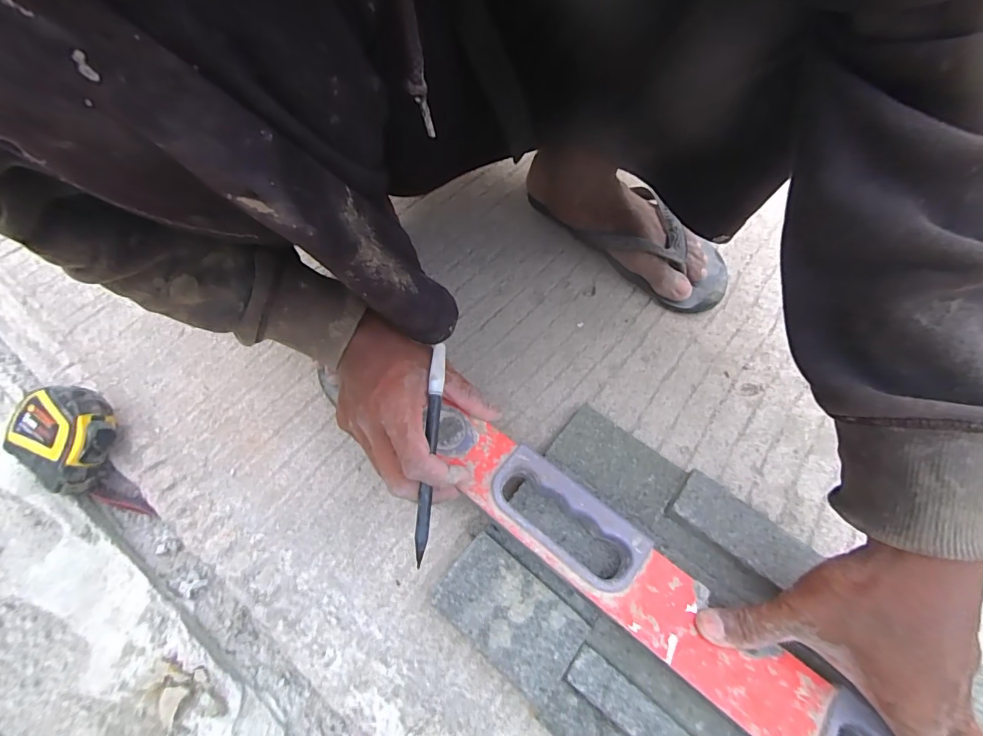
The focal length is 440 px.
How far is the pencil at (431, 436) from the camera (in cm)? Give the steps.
Opposite edges: (440, 343), (420, 567)
Actual size across the view ~ 15.4 cm
Apparent size = sqrt((440 - 420)**2 + (567 - 343)**2) = 225 px
Distance from the camera = focal length * actual size / apparent size = 440 * 15.4 / 225 = 30.1 cm
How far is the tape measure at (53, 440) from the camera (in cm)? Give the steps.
Opposite edges: (2, 440), (115, 439)
Actual size across the view ~ 9.4 cm
Apparent size = sqrt((115 - 2)**2 + (440 - 439)**2) = 113 px
Distance from the camera = focal length * actual size / apparent size = 440 * 9.4 / 113 = 36.6 cm
